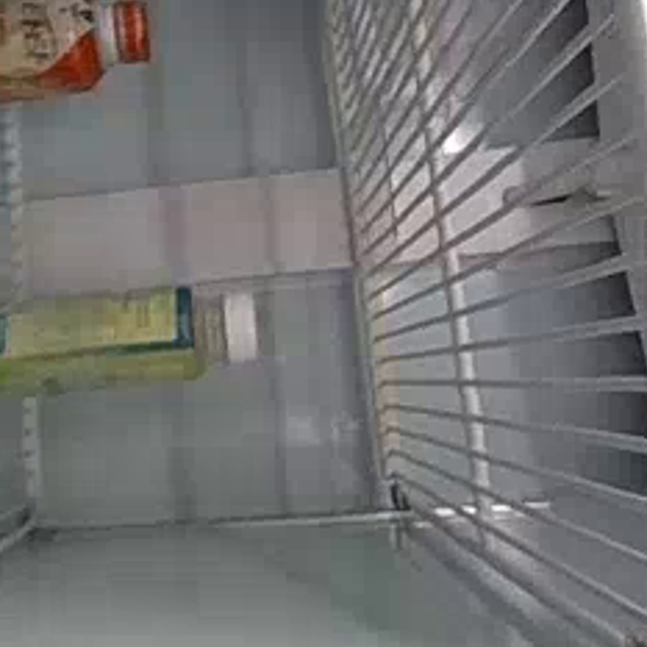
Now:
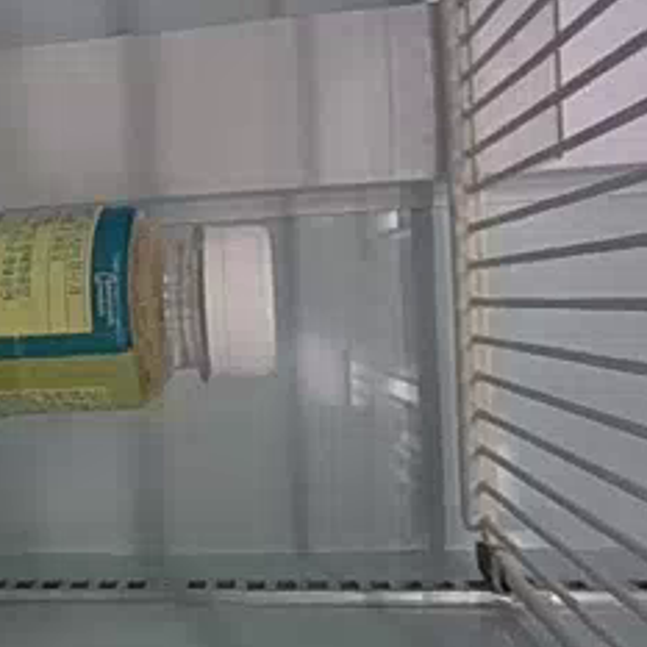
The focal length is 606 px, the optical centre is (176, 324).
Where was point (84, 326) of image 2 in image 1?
[174, 337]
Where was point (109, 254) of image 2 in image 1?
[183, 307]
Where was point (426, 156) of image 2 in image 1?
[343, 254]
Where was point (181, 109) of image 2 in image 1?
[196, 230]
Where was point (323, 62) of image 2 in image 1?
[279, 201]
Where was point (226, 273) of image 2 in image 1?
[234, 314]
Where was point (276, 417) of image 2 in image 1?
[262, 419]
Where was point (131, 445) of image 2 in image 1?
[170, 442]
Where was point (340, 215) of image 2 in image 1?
[295, 289]
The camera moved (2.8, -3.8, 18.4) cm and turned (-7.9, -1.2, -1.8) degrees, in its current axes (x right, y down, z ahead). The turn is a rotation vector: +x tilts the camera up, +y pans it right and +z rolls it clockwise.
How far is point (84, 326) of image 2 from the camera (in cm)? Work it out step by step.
Same point in image 1: (174, 337)
Lens distortion: small
With the camera's turn undone = (174, 337) rotated by (7.9, 1.2, 1.8) degrees = (188, 253)
Parallax in x = 188 - 84 = 104 px
Pixels from centre = 188 - 176 = 12 px
Depth = (focal length × move right - pixels from centre × move ahead) / parallax = (606 × 2.8 - 12 × 18.4) / 104 = (1696.8 - 220.8) / 104 = 1476 / 104 = 14.2 cm
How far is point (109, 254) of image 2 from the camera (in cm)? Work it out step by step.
Same point in image 1: (183, 307)
Lens distortion: small
With the camera's turn undone = (183, 307) rotated by (7.9, 1.2, 1.8) degrees = (198, 223)
Parallax in x = 198 - 109 = 89 px
Pixels from centre = 198 - 176 = 22 px
Depth = (focal length × move right - pixels from centre × move ahead) / parallax = (606 × 2.8 - 22 × 18.4) / 89 = (1696.8 - 404.8) / 89 = 1292 / 89 = 14.5 cm
